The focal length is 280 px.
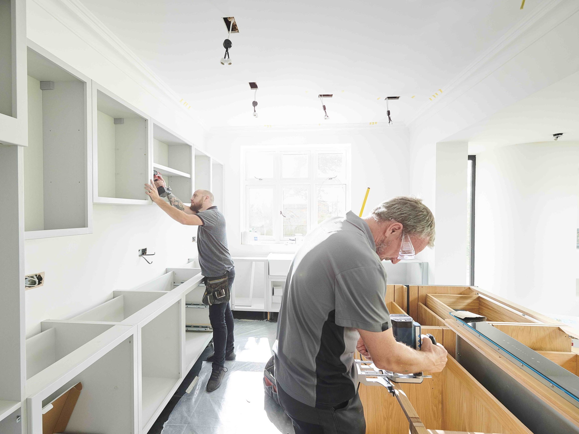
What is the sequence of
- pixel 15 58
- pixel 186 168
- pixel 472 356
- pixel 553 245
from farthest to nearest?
pixel 553 245, pixel 186 168, pixel 472 356, pixel 15 58

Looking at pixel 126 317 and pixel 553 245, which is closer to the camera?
pixel 126 317

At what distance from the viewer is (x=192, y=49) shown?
2137 mm

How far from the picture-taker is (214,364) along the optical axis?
93.4 inches

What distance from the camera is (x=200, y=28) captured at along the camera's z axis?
190 centimetres

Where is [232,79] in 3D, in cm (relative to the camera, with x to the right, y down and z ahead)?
(-55, -128, 264)

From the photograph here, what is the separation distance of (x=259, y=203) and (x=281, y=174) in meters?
0.60

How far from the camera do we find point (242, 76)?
256 centimetres

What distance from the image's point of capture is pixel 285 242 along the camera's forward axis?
15.0 feet

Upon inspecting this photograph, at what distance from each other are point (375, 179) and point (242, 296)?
2.65 meters

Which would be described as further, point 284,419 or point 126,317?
point 126,317

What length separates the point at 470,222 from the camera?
4.27 meters

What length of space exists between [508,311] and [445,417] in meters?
0.75

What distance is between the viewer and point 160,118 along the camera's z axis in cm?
282

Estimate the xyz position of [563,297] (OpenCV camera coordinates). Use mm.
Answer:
(3273, 974, 3588)

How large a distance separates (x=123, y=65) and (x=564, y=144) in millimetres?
4844

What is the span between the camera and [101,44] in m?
1.92

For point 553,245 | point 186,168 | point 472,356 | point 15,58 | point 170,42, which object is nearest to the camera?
point 15,58

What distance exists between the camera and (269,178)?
15.0 feet

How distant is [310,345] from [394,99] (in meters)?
3.03

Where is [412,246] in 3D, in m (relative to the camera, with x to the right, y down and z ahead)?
(0.53, 0.13, 1.26)

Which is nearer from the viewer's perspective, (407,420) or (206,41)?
(407,420)

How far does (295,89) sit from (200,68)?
36.7 inches
